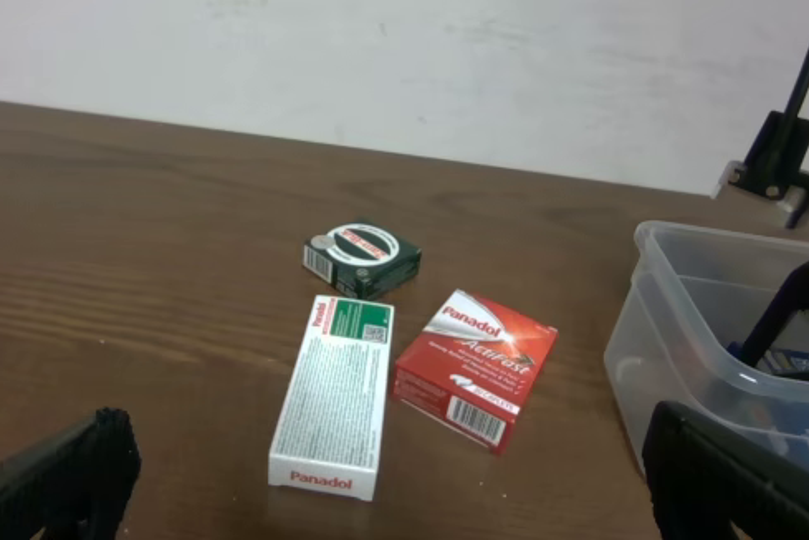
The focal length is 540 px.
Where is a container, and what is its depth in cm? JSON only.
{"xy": [710, 275], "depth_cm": 33.0}
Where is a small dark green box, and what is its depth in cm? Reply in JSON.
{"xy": [361, 257], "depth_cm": 38.1}
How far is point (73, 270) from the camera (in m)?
0.371
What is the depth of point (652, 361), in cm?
28.6
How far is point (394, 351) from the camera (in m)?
0.342
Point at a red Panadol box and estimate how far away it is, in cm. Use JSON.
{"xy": [470, 363], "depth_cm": 30.1}
